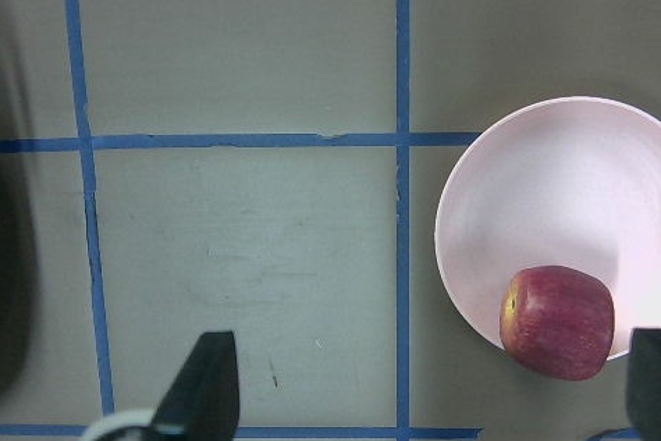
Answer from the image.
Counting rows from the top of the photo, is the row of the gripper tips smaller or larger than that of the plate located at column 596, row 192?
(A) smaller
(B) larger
B
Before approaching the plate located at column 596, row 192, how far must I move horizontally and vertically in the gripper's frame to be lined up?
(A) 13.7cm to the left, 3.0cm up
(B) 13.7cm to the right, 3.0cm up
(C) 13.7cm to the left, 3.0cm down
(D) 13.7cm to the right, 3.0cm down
D
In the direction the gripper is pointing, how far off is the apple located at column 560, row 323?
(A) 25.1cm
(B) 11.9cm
A
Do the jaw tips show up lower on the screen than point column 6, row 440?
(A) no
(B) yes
A
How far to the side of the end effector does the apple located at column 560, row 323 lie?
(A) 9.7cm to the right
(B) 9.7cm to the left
A
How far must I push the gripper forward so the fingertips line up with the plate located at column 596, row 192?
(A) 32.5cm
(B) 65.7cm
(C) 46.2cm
A
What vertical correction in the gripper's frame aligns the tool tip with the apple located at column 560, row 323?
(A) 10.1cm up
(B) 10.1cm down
B
